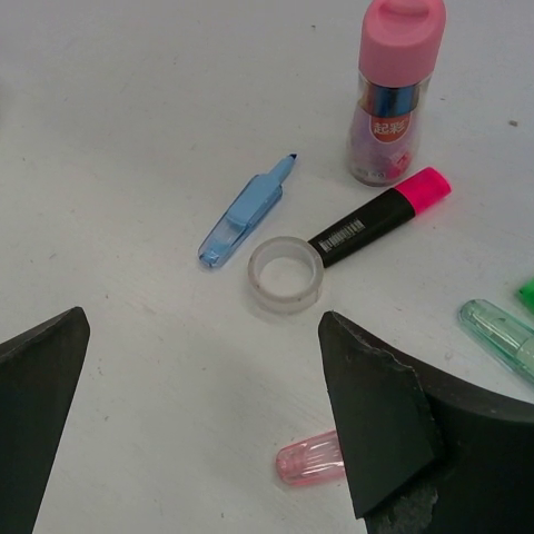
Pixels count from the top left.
<question>What is the remaining forward travel for the fingers to reach the smooth pink lid @ <402, 32>? A rough figure will do. Reply in plain English.</question>
<answer>Roughly 16cm ahead of the tips.</answer>
<question>how far to the translucent blue plastic pen @ <260, 194> from the fingertips
A rough figure will do. Reply in plain English.</question>
<answer>20cm, roughly.</answer>
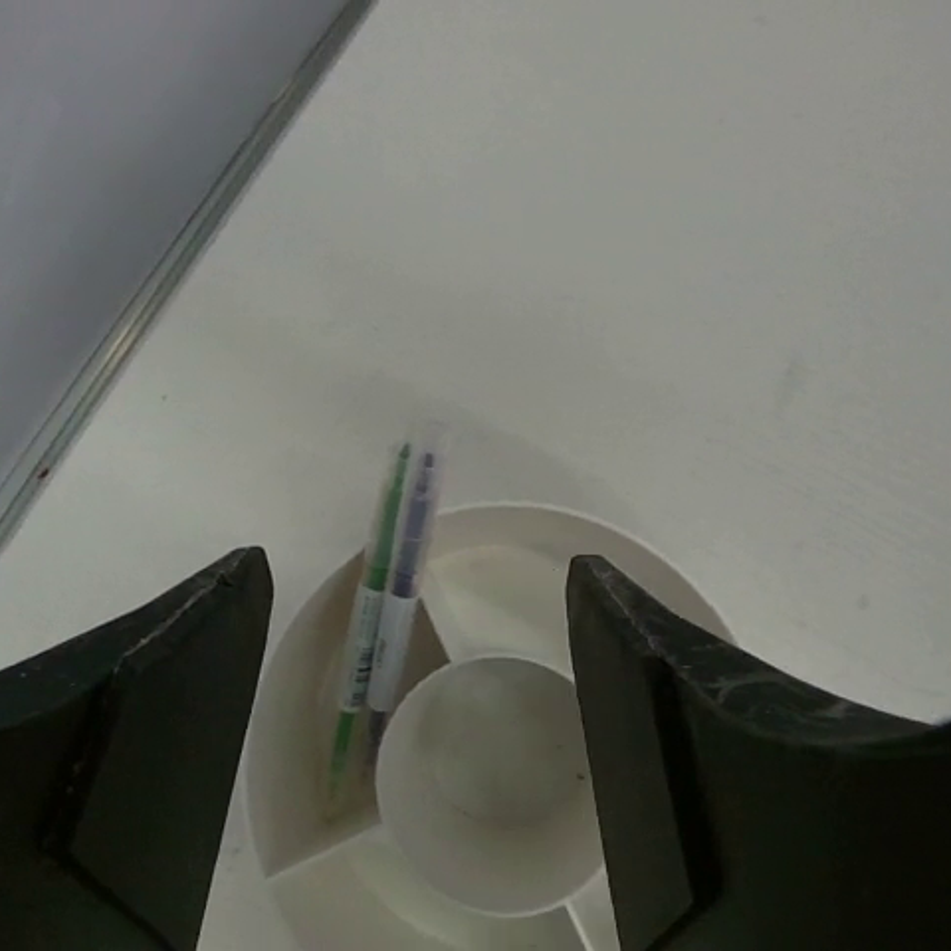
<question>What is the remaining forward travel for the fingers to reach the green highlighter @ <363, 629>? A rough figure will do. Reply in plain English.</question>
<answer>Roughly 3cm ahead of the tips.</answer>
<question>how far to the round white container @ <478, 856> from the fingertips
A rough figure will do. Reply in plain English.</question>
<answer>12cm, roughly.</answer>
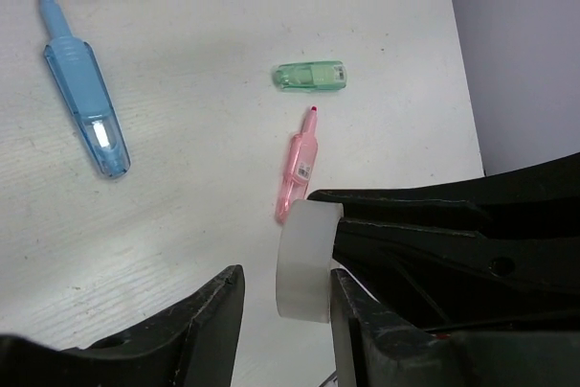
<question>What is the remaining forward travel for the fingers to reach the pink highlighter @ <302, 150>? A rough figure will do. Reply in plain English.</question>
<answer>Roughly 20cm ahead of the tips.</answer>
<question>how far to the tape roll @ <309, 229> from the fingertips
A rough figure will do. Reply in plain English.</question>
<answer>2cm, roughly.</answer>
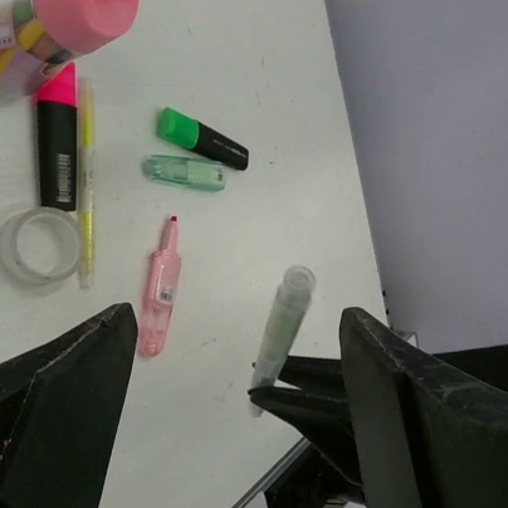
<question>What is the remaining forward travel for the fingers to reach the stubby pink-capped cylinder @ <79, 4>? A rough figure will do. Reply in plain English.</question>
<answer>Roughly 15cm ahead of the tips.</answer>
<question>how far to the thin yellow pen @ <84, 87> from the fingertips
A rough figure will do. Reply in plain English.</question>
<answer>28cm, roughly.</answer>
